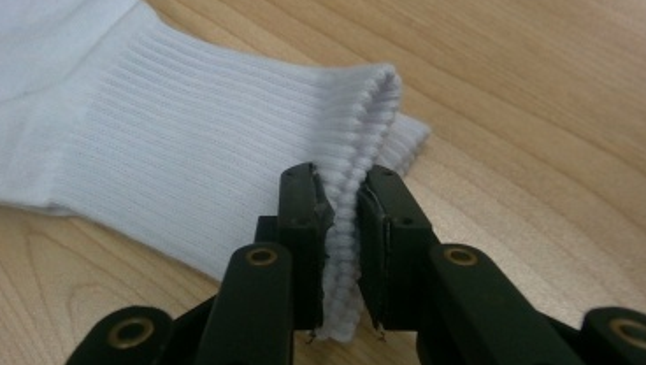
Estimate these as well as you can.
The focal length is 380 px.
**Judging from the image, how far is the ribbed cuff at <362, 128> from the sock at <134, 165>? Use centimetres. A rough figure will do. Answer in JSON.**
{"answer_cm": 7}

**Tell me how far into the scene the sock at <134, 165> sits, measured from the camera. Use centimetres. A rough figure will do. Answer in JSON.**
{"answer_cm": 11}

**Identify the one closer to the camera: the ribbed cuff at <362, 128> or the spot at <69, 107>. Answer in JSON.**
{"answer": "ribbed cuff at <362, 128>"}

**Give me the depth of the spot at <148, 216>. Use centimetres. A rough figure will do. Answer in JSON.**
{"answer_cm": 11}

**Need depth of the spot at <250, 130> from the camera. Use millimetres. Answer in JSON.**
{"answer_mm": 113}

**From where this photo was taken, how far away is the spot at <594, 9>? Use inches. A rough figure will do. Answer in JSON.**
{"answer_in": 5}

